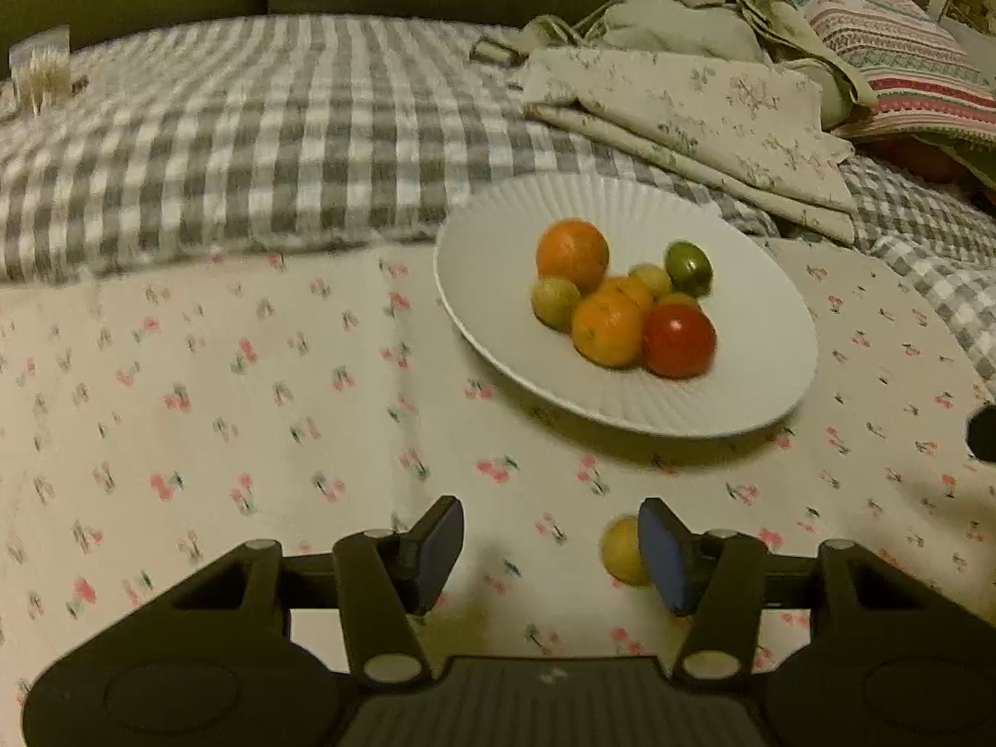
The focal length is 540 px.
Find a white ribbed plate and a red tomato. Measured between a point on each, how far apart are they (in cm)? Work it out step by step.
White ribbed plate: at (762, 358), depth ≈ 27.9 cm
Red tomato: at (678, 340), depth ≈ 25.4 cm
Gap in the image plane ≈ 5.4 cm
Depth gap = 27.9 − 25.4 = 2.5 cm
Straight-line distance = √(gap in the image plane² + depth gap²) = √(5.4² + 2.5²) = 6.0 cm
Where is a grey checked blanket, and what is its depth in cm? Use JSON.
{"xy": [231, 132], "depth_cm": 27.7}
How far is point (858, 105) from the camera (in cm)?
45.8
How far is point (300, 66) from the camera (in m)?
0.369
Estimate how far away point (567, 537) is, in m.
0.215
